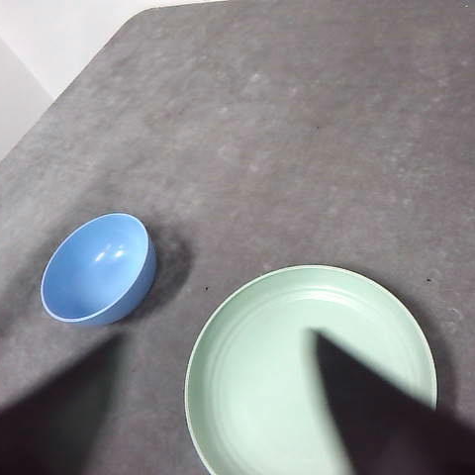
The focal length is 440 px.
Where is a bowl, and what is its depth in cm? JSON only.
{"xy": [97, 268], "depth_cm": 52.7}
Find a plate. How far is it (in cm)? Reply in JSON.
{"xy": [277, 367], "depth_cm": 38.3}
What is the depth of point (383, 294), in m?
0.361
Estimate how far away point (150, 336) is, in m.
0.458
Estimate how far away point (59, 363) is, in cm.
48.8
